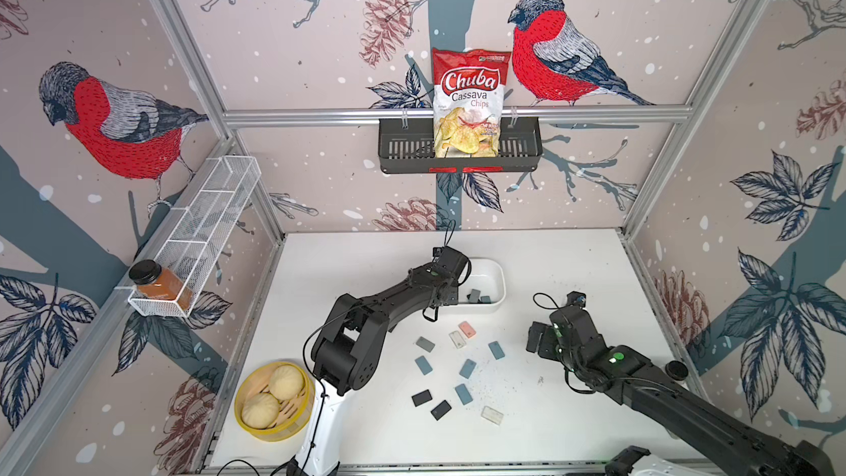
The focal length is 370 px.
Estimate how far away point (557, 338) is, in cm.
66.5
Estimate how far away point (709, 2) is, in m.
0.780
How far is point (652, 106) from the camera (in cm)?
96.5
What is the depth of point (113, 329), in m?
0.596
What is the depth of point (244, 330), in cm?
105.9
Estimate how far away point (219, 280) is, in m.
0.972
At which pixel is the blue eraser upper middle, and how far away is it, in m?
(495, 347), 0.958 m
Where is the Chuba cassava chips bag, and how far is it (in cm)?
(469, 83), 86.6 cm
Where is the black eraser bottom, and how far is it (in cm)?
(442, 408), 85.5 cm
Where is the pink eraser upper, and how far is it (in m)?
(469, 332), 0.982 m
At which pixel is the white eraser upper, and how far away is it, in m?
(458, 341), 0.964 m
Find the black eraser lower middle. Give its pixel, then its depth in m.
(426, 396), 0.878 m
